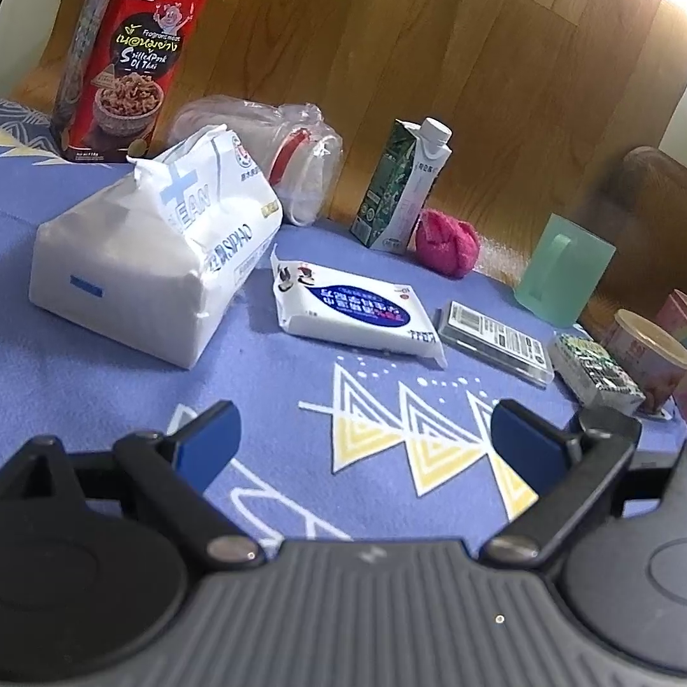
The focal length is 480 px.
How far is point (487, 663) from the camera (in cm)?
3.8
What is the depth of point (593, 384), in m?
0.294
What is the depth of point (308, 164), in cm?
36.5
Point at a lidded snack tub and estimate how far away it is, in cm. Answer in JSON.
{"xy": [647, 356], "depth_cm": 32.5}
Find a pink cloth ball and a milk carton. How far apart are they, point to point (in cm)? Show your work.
Pink cloth ball: at (447, 242), depth ≈ 43.3 cm
Milk carton: at (402, 184), depth ≈ 41.5 cm
Offset across the image ≈ 6.5 cm
Depth offset = 43.3 − 41.5 = 1.8 cm
Total distance = √(offset across the image² + depth offset²) = √(6.5² + 1.8²) = 6.7 cm
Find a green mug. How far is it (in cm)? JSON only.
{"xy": [565, 270], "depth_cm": 43.8}
